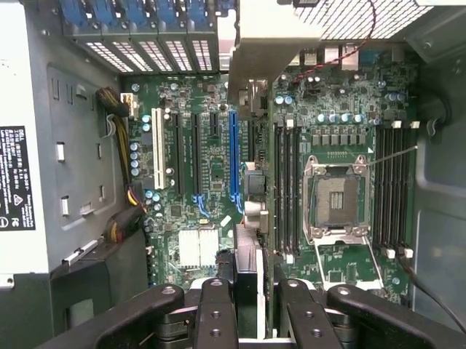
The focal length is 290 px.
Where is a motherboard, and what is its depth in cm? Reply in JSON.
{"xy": [338, 127], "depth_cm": 31.7}
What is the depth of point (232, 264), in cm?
13.3
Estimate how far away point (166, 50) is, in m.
0.236
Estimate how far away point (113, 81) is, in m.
0.290
